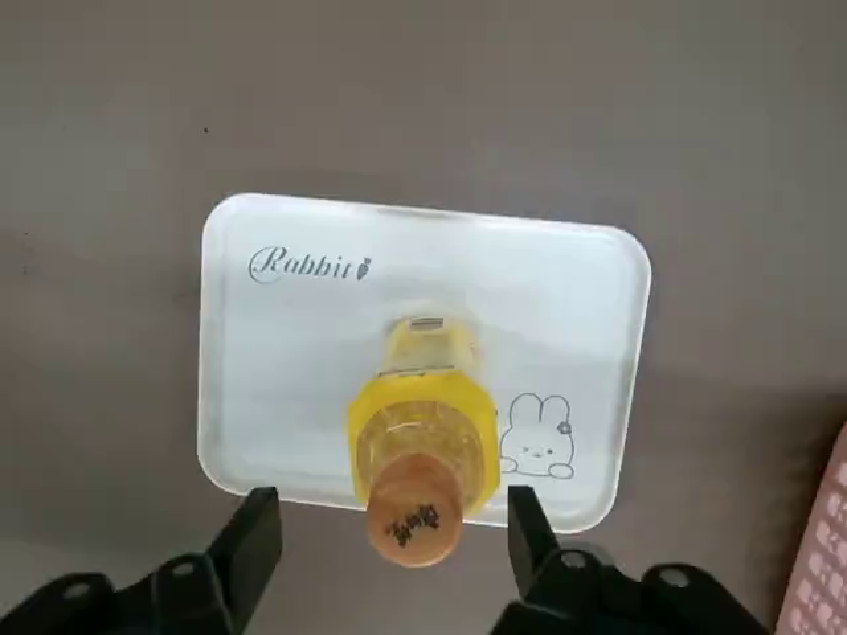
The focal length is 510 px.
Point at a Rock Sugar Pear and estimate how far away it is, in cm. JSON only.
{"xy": [422, 443], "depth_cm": 17.2}
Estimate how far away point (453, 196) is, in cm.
34.7
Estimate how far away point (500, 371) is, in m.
0.363
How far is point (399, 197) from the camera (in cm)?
35.0
